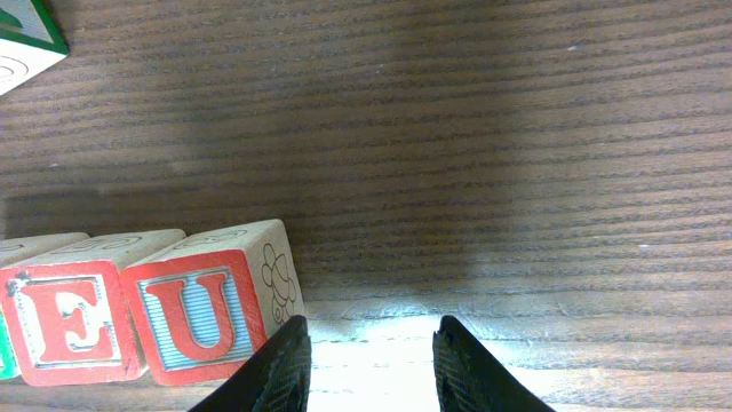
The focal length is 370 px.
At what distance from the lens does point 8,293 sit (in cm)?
8.4

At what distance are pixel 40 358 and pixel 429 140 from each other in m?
0.110

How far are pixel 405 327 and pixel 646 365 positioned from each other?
7.3 cm

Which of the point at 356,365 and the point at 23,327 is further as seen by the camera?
the point at 356,365

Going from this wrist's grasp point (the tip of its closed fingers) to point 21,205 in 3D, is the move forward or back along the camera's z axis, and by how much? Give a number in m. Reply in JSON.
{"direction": "forward", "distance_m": 0.018}

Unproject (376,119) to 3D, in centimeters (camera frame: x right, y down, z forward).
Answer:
(0.2, -2.4, 10.2)

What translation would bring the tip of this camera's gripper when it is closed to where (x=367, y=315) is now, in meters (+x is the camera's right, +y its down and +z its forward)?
(0.001, -0.001, 0.018)

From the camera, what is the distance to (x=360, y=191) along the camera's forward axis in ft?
0.349

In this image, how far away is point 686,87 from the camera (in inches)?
3.79

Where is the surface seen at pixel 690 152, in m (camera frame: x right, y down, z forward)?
(0.087, -0.014, 0.100)

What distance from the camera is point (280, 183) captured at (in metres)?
0.107

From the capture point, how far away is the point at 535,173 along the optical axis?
103 mm

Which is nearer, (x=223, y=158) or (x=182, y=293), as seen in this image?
(x=182, y=293)

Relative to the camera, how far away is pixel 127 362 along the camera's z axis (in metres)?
0.086

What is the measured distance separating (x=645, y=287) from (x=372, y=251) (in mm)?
80

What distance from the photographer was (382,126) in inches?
4.04

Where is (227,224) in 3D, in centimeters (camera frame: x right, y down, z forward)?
(-4.2, 0.6, 11.0)

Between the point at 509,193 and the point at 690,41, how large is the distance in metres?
0.059

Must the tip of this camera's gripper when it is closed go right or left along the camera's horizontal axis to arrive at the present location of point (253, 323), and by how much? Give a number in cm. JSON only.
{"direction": "left", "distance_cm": 2.5}

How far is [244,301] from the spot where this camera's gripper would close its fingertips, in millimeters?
32

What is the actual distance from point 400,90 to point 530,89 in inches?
1.36

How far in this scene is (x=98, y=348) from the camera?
0.086m

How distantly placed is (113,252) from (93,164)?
38mm

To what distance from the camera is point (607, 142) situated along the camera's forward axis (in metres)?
0.100
